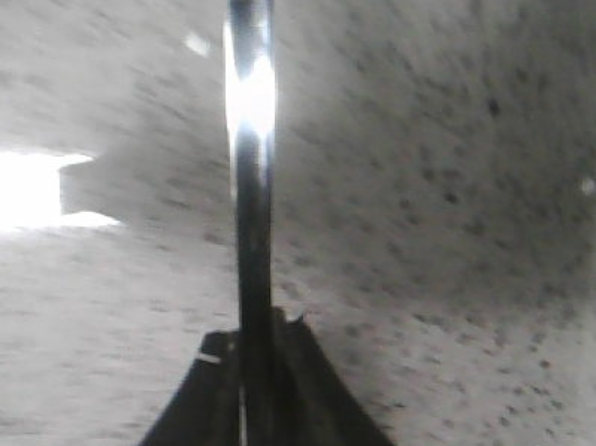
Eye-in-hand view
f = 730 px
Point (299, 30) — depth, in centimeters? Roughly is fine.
15
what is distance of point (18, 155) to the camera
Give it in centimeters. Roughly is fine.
16
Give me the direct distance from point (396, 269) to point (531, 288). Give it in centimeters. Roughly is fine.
3
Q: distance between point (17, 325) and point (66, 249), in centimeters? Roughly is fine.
2
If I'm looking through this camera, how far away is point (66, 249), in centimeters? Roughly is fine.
16
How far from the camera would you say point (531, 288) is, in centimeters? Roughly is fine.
17
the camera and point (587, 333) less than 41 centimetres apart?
Yes.
